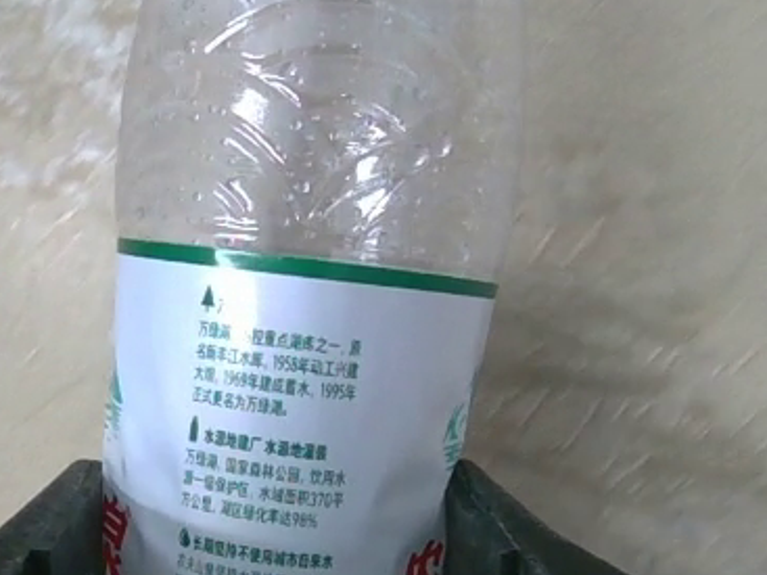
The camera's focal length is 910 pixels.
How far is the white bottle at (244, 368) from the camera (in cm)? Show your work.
Physical size ≈ 4.8 cm
Edges: (118, 361), (470, 381)
Size in pixels = √((470 − 118)² + (381 − 361)²) = 353 px
Distance = focal length × physical size / size in pixels = 910 × 4.8 / 353 = 12.4 cm
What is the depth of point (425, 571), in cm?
12.5
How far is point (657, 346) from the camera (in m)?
0.161
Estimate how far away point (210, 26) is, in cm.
11.8
